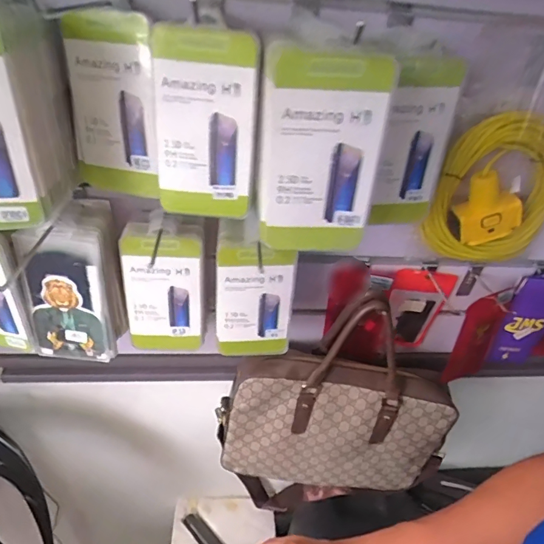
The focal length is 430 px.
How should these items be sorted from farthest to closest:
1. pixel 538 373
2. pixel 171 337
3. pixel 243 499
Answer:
pixel 243 499
pixel 538 373
pixel 171 337

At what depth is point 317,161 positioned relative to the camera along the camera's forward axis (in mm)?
353

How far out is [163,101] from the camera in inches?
15.24

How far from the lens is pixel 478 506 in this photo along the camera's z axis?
1.334 feet

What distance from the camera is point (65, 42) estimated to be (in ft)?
1.331

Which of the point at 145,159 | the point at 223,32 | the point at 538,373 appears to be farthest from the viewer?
the point at 538,373

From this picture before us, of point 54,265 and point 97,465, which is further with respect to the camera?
point 97,465

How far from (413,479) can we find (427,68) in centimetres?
66.5

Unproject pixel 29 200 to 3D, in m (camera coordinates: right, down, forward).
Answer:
(-0.214, -0.063, 0.380)

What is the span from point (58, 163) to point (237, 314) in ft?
0.837

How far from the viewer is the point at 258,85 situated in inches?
14.42

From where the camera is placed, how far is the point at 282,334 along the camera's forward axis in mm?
562

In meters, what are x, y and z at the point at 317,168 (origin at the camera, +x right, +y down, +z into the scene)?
(0.038, -0.085, 0.356)

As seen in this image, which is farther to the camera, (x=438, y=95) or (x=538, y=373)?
(x=538, y=373)

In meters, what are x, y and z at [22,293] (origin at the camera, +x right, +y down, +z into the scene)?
(-0.285, 0.025, 0.495)

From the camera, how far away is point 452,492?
997 mm

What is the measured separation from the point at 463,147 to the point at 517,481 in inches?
13.61

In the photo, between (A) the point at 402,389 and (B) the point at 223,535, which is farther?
(B) the point at 223,535

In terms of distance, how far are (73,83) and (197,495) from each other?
0.935m

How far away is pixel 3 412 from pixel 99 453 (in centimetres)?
22.0

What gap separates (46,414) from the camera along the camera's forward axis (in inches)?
31.14

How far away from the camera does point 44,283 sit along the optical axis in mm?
492

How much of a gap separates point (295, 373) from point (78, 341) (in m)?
0.296
